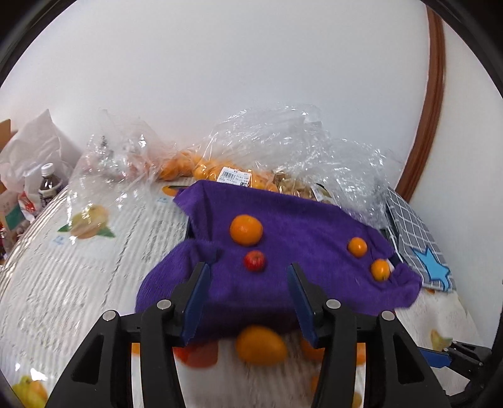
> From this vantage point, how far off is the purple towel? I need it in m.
0.299
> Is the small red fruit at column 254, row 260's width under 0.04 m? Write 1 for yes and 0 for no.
1
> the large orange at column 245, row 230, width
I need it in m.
0.039
